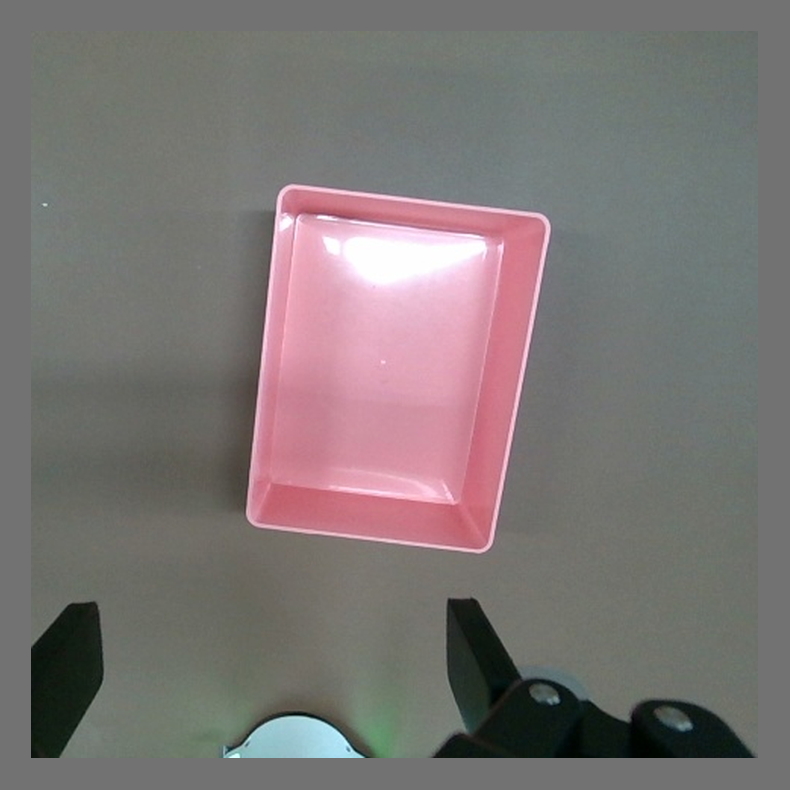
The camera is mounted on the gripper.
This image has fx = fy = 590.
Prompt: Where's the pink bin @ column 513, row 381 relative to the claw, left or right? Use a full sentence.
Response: The side of the gripper that the pink bin @ column 513, row 381 is on is the right.

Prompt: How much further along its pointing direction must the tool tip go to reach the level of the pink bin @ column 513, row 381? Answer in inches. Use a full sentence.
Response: In the gripper's forward direction, the gap from the tips to the pink bin @ column 513, row 381 measures 15.3 inches.

